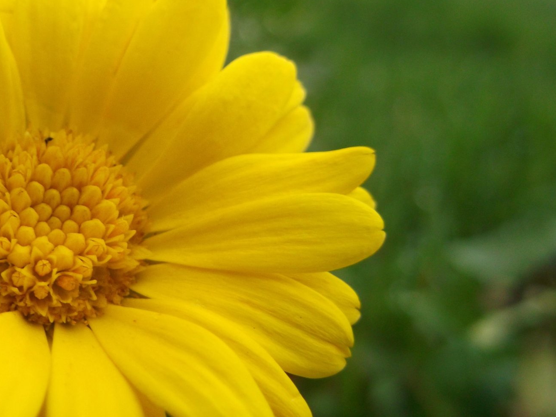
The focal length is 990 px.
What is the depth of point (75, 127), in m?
0.102
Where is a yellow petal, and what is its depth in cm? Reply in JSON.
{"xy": [276, 235], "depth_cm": 8.7}
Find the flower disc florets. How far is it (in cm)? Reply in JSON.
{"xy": [46, 227], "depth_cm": 9.4}
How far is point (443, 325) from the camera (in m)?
0.146
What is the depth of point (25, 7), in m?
0.093
